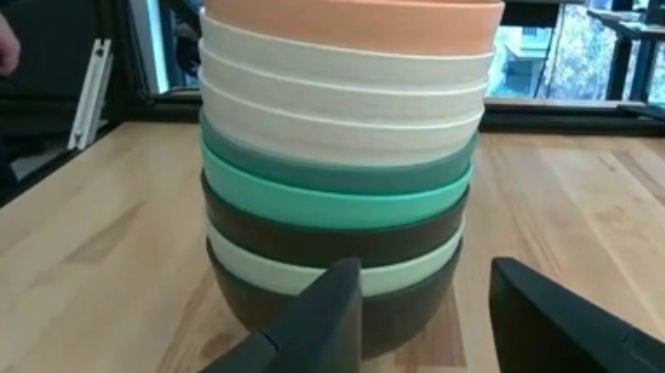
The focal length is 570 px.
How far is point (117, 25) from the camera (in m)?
0.710
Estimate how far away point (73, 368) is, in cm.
33.5
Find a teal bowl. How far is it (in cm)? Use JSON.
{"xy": [311, 209], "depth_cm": 25.5}
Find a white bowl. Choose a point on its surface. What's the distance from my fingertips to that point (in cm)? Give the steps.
Where the fingertips would meet: pixel (432, 282), depth ≈ 10.9 cm
White bowl: pixel (330, 65), depth ≈ 22.8 cm
Forward = object depth − fingertip depth = 22.8 − 10.9 = 11.9 cm
Right of the fingertips ≈ -2.9 cm
Down from the fingertips ≈ -6.7 cm
Straight-line distance = √(forward² + right² + down²) = √(11.9² + (-2.9)² + (-6.7)²) = 14.0 cm
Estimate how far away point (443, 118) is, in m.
0.251
